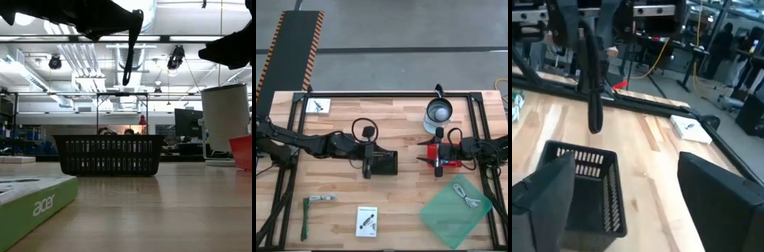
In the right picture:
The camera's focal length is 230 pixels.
By my estimate, the basket located at (586, 183) is 361 millimeters from the camera.
In the camera picture, the jaws need to travel toward the basket located at (586, 183) by going down.
Seen from the wrist camera, the basket located at (586, 183) is offset from the fingertips by 47 millimeters left.
